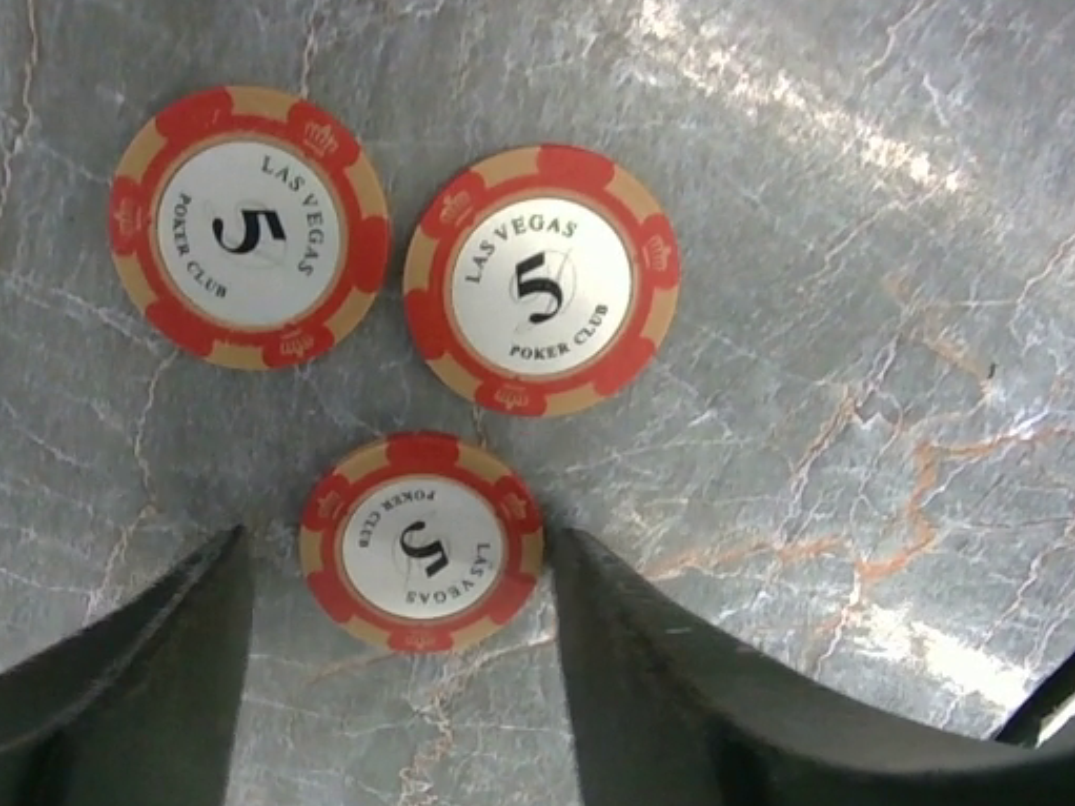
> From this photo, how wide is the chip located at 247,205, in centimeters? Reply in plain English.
For the chip located at 247,205, the width is 3.9 centimeters.
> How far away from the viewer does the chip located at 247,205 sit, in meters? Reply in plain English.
The estimated depth of the chip located at 247,205 from the camera is 0.127 meters.
